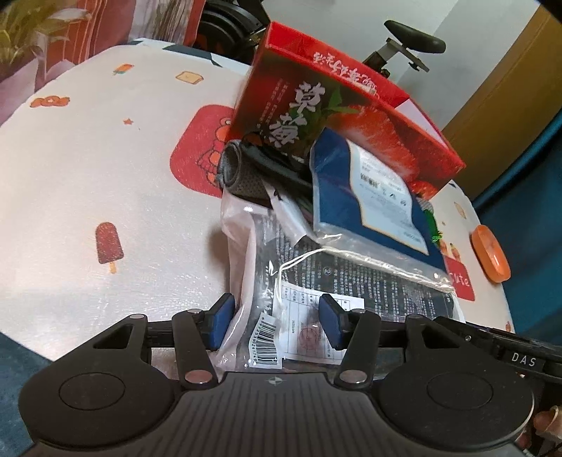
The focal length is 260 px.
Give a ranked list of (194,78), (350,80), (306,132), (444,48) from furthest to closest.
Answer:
(444,48)
(350,80)
(194,78)
(306,132)

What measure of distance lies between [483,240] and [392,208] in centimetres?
38.8

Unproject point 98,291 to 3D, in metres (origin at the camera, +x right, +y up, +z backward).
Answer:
(-0.125, -0.039, -0.150)

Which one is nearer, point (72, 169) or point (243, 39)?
point (72, 169)

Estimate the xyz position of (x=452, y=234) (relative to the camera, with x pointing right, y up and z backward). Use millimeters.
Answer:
(347, 4, -434)

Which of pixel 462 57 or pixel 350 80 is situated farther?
pixel 462 57

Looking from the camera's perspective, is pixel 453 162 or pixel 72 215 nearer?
pixel 72 215

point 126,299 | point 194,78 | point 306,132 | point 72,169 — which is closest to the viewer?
point 126,299

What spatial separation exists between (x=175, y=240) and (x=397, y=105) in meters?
0.478

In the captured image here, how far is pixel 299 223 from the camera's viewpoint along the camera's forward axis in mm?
163

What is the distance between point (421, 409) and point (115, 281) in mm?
189

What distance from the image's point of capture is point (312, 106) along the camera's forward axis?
0.245m

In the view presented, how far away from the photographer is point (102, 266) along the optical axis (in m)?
0.161

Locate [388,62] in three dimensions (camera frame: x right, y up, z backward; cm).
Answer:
(54.0, 84.0, -98.2)

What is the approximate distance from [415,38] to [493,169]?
21.72 inches

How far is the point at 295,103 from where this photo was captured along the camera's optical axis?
0.242 metres

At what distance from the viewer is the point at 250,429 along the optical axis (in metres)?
0.041

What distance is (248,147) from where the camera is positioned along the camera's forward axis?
0.636ft

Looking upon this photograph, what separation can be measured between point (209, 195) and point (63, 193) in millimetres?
141

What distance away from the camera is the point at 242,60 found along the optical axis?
0.802 metres

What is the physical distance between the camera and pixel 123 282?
0.163 m

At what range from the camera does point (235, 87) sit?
0.387 meters

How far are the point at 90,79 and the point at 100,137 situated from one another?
0.509ft
